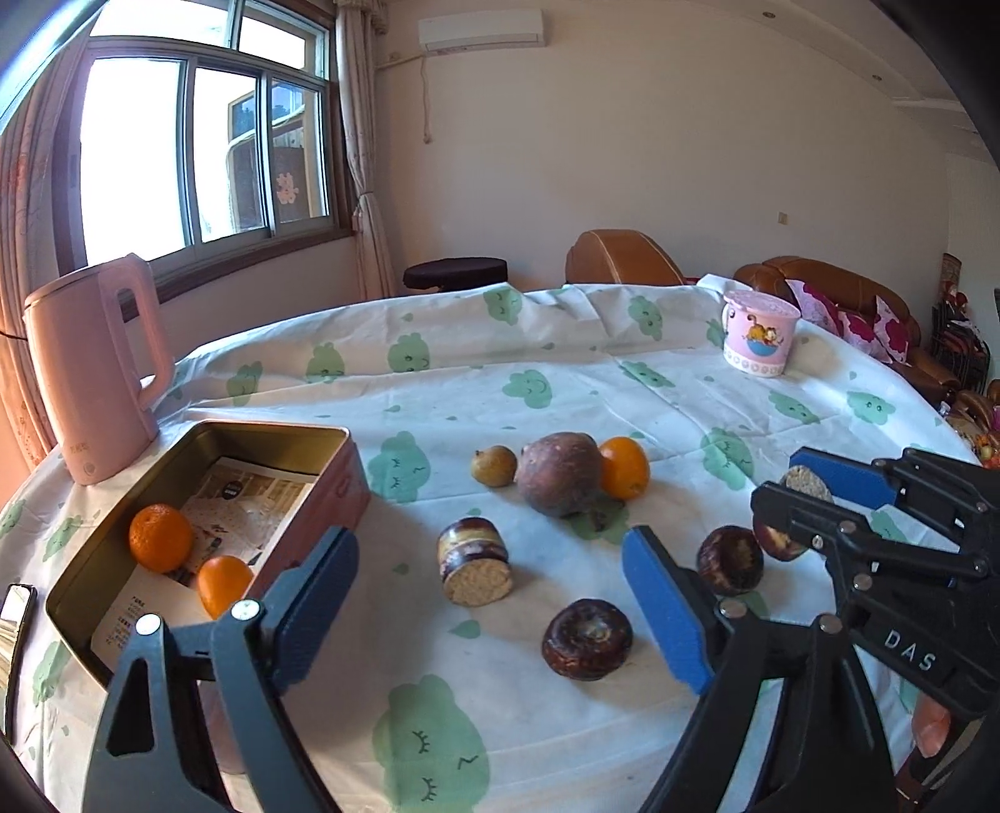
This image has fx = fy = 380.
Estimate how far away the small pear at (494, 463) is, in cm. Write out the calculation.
Physical size ≈ 2.7 cm
Edges: (488, 487), (499, 445)
Size in pixels = sqrt((499 - 488)^2 + (487 - 445)^2) = 43 px
Depth = focal length * physical size / size in pixels = 380 * 2.7 / 43 = 23.9 cm
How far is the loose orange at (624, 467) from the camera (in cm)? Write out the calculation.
Physical size ≈ 3.8 cm
Edges: (623, 436), (627, 500)
Size in pixels = sqrt((627 - 623)^2 + (500 - 436)^2) = 64 px
Depth = focal length * physical size / size in pixels = 380 * 3.8 / 64 = 22.6 cm
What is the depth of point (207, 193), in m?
0.988
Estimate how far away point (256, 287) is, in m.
1.297
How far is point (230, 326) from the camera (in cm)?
118.0
